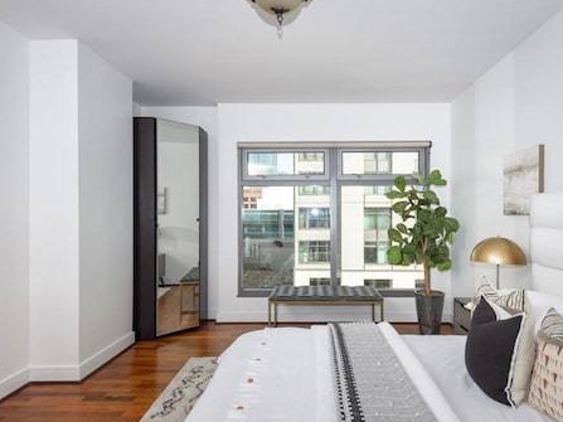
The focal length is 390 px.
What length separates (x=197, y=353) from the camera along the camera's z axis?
11.8 ft

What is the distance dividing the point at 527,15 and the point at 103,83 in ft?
10.5

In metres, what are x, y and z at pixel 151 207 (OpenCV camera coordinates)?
(-1.29, -0.04, 3.95)

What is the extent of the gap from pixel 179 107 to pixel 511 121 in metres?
3.50

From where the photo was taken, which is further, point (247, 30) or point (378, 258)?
point (378, 258)

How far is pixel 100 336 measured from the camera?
11.0ft

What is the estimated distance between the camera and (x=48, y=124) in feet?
9.79

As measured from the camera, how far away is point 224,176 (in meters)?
4.51

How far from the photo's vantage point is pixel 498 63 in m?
3.18

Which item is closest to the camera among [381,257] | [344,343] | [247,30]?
[344,343]

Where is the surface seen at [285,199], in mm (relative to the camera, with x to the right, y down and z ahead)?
(50, -138, 4632)

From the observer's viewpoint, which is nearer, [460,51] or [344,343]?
[344,343]

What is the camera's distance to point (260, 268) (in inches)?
183

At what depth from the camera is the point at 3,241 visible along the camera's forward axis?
8.99ft

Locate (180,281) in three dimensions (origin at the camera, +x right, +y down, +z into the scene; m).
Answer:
(-1.06, 0.74, 4.21)

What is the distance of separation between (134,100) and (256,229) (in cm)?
205

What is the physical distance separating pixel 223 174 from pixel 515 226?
2958mm

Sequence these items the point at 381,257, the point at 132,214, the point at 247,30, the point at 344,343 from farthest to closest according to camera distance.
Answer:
the point at 381,257
the point at 132,214
the point at 247,30
the point at 344,343

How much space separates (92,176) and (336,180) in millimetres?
2556

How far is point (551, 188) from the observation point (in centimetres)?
242

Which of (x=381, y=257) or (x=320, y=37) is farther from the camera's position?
(x=381, y=257)

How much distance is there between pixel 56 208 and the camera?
300 centimetres

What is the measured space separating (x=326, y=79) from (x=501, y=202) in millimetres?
1860
